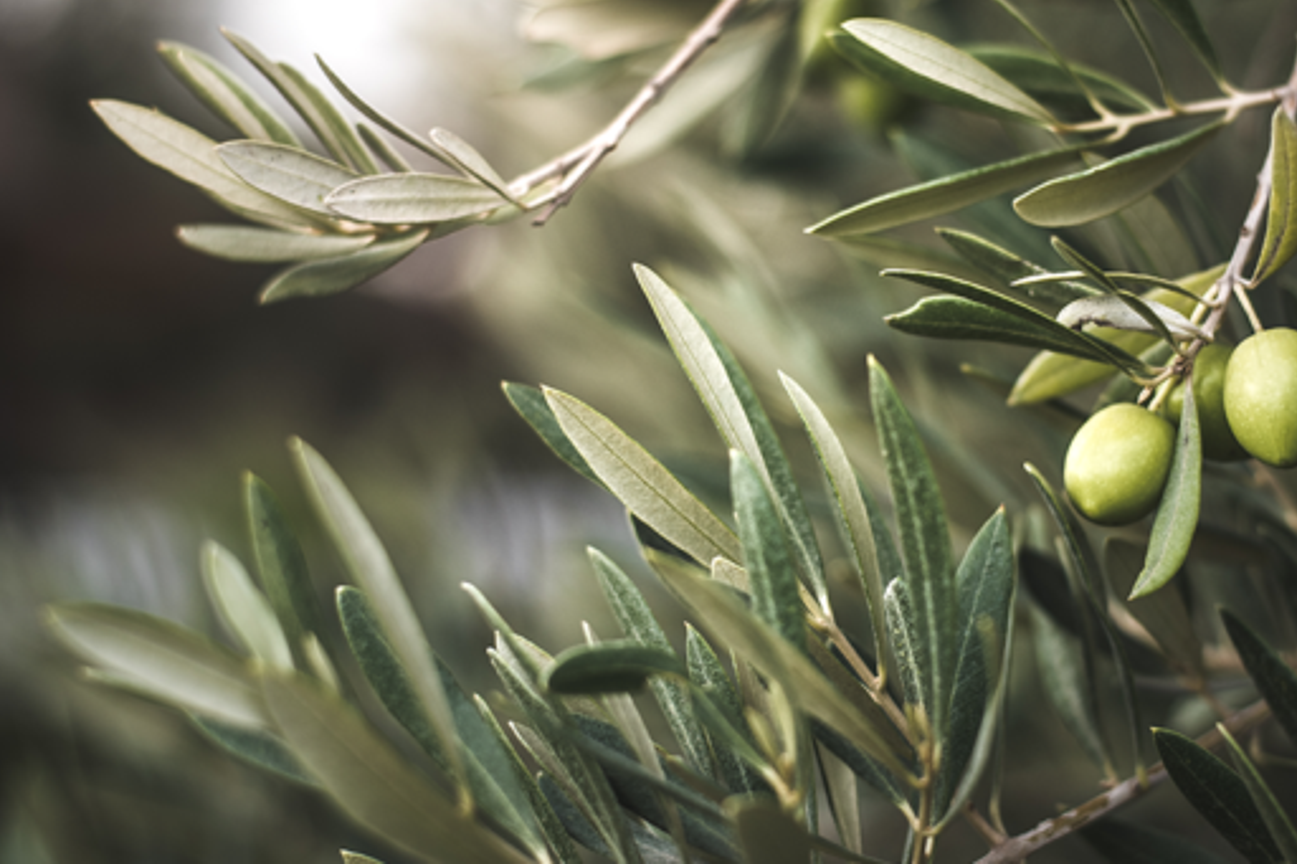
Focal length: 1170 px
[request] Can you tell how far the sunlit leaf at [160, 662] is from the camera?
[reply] 6.1in.
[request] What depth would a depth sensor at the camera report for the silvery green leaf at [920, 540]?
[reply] 6.4in.
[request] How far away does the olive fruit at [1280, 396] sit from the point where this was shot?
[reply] 6.4in.
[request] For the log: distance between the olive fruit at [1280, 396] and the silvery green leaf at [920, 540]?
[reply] 2.1in.
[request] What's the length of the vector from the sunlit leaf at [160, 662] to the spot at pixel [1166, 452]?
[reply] 5.6in.
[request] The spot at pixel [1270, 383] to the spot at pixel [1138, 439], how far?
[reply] 0.8in.
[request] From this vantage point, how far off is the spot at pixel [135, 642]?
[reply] 6.1in.
